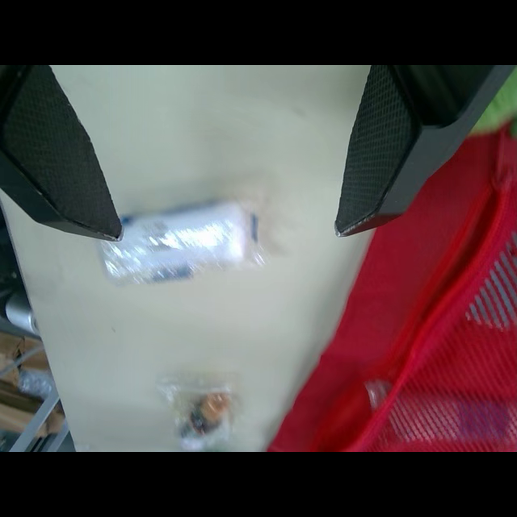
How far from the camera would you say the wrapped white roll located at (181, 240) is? Around 16.2 centimetres.
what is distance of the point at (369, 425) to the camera Around 21.5 centimetres.
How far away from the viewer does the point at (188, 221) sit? Around 16.2 centimetres.
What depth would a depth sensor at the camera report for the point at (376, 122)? Around 6.8 centimetres.
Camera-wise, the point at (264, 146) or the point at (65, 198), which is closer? The point at (65, 198).
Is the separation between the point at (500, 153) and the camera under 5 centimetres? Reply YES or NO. NO.
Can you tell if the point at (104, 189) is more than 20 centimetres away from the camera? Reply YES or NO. NO.
